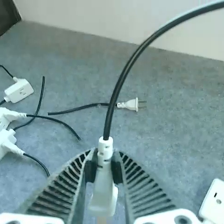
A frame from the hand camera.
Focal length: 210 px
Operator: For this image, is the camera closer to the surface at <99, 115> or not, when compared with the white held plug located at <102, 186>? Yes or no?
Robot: No
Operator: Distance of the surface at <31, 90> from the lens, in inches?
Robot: 17.4 inches
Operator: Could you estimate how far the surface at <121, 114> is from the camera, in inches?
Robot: 14.6 inches
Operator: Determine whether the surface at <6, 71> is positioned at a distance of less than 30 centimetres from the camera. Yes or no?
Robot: No
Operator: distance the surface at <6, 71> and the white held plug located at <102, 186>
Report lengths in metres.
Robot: 0.469 metres
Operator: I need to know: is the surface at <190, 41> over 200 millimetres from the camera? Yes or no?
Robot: Yes
